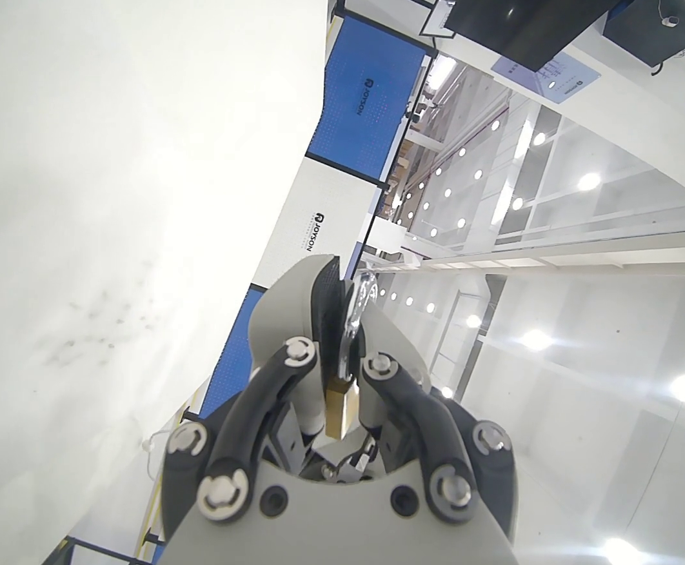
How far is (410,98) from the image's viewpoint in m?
2.903

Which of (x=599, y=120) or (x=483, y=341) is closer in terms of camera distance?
(x=599, y=120)

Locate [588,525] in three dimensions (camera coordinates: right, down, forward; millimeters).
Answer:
(3178, 3138, 3592)

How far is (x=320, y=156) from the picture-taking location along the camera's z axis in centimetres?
292.8

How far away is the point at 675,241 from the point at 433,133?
552.6cm

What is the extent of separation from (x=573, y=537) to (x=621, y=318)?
9.791 feet

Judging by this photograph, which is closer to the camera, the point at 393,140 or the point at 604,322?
the point at 393,140

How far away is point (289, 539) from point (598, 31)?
3.601 m

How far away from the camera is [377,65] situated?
285.4 centimetres

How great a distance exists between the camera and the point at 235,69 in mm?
214

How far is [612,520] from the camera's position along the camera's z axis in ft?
11.137

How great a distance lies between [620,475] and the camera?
3483 mm

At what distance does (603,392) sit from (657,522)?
60.25 inches

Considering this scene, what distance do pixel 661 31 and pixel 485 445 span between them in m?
3.075

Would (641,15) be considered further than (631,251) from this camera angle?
No

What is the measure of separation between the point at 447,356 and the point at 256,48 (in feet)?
22.082

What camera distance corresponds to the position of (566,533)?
3762 millimetres

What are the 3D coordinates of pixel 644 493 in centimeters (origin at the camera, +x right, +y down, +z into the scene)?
(355.1, 248.7, 320.9)

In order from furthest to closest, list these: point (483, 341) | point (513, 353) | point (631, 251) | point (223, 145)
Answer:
point (483, 341) > point (513, 353) > point (631, 251) > point (223, 145)

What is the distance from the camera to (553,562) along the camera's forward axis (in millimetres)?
3793

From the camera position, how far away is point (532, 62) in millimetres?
2089

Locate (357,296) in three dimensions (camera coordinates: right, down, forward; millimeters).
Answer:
(6, 5, 120)

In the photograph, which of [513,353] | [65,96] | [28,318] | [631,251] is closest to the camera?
[65,96]
